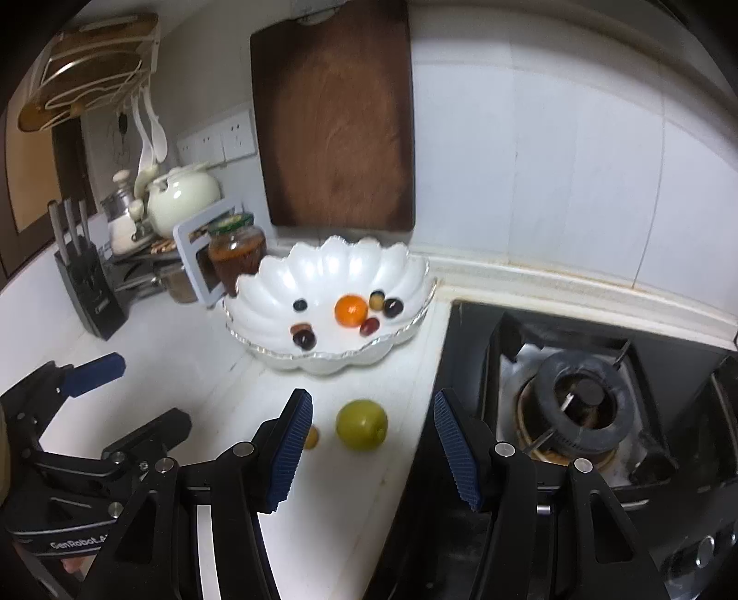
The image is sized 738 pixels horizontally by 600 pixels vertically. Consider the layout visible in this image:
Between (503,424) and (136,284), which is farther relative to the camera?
(136,284)

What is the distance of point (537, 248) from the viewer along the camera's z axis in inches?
15.27

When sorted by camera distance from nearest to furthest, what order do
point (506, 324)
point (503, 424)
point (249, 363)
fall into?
1. point (503, 424)
2. point (506, 324)
3. point (249, 363)

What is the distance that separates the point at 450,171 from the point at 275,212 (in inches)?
12.35

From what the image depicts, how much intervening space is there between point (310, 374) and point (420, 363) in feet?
0.438

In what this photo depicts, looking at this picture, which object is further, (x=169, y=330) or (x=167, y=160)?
(x=167, y=160)

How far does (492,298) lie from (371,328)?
8.01 inches

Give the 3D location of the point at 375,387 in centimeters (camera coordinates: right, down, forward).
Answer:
(0.3, 7.8, 31.2)

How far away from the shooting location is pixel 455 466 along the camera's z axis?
0.084 meters

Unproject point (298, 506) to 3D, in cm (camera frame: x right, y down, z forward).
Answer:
(-6.5, 16.7, 20.5)

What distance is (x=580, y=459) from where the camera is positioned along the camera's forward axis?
0.062 meters

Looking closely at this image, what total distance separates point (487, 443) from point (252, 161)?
22.49 inches

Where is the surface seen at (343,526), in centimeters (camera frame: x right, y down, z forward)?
(-2.4, 17.4, 19.0)

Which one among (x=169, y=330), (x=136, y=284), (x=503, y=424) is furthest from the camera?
(x=136, y=284)

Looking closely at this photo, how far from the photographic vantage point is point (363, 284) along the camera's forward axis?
46.7 cm

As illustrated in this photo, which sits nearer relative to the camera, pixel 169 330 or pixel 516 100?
pixel 516 100

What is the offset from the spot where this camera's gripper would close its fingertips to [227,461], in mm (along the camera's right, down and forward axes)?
(-45, 7, -60)

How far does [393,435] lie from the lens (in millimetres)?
261

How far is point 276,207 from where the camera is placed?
1.539ft

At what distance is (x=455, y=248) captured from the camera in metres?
0.443

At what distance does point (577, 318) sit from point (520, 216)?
18.2cm

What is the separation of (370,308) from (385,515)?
0.277m

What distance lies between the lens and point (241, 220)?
0.399m

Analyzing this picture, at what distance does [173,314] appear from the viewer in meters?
0.472

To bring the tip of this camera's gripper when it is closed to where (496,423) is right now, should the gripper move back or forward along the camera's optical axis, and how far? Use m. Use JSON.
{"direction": "forward", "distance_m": 0.076}

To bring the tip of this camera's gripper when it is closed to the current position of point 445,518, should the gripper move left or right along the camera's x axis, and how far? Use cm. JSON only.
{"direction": "right", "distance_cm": 5.8}

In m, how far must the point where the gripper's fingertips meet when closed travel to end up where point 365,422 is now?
0.113
